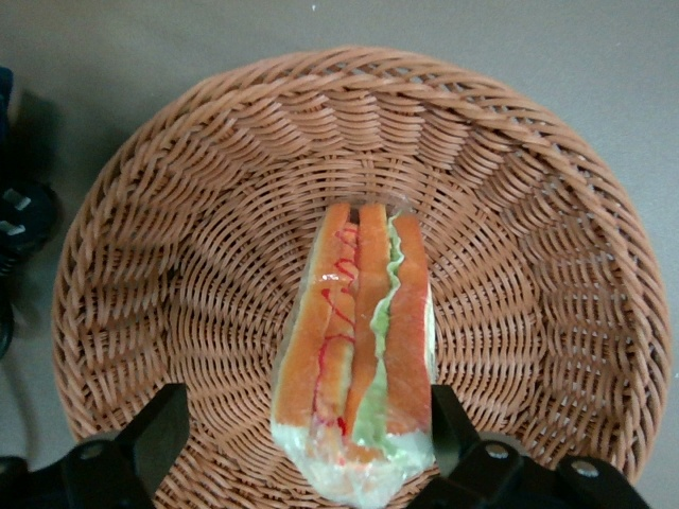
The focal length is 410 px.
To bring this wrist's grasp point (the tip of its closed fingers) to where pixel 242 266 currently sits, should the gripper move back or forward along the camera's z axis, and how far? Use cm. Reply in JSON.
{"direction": "forward", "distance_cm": 6.6}

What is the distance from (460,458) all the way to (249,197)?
163 mm

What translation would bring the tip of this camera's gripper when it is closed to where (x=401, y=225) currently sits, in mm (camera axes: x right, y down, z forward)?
(40, -69, 29)

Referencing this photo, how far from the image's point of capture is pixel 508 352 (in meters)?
0.228

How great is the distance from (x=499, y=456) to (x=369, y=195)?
143mm

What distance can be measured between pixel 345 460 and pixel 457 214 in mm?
137

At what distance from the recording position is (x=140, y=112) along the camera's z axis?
0.229 metres

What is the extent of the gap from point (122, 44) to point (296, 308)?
7.06 inches

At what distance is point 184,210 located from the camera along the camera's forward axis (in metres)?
0.217

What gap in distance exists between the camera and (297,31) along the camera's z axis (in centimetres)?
21.5

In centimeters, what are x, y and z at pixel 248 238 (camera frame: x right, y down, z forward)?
(-5.2, -1.2, 22.7)

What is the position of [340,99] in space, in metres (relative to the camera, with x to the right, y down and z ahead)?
(-0.001, -0.069, 0.177)

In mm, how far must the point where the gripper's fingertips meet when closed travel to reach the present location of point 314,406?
33

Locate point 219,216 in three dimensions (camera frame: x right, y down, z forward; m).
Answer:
(-0.067, -0.024, 0.225)

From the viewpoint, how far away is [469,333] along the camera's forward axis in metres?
0.225

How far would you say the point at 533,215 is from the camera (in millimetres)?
197

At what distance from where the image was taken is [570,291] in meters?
0.204

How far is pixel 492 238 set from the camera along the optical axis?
0.215m

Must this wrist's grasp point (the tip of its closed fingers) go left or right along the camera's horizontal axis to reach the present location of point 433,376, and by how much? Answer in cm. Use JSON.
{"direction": "right", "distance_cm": 4.5}

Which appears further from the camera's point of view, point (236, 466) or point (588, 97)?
point (236, 466)

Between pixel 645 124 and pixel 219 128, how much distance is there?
0.707ft

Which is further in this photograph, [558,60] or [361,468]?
[558,60]

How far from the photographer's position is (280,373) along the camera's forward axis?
0.143 m

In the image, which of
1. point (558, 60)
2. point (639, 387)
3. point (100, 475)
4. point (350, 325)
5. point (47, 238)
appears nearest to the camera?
point (100, 475)

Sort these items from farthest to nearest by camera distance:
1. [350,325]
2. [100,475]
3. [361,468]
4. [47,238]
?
[47,238] > [350,325] > [361,468] > [100,475]

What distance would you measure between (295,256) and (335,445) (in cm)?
11.8
